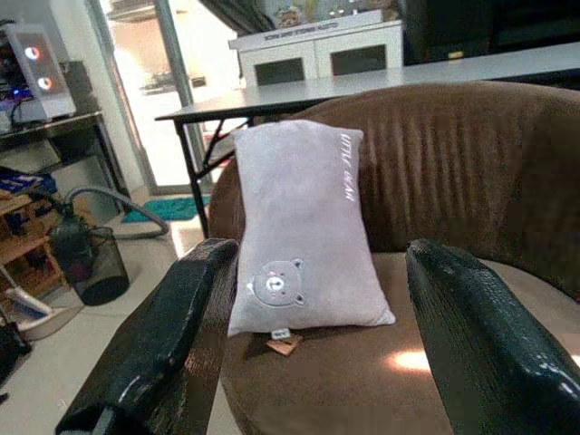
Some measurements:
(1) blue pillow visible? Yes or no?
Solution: No
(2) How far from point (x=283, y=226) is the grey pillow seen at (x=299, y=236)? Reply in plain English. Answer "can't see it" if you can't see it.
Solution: Straight-line distance, the grey pillow seen at (x=299, y=236) to point (x=283, y=226): 0.032 metres.
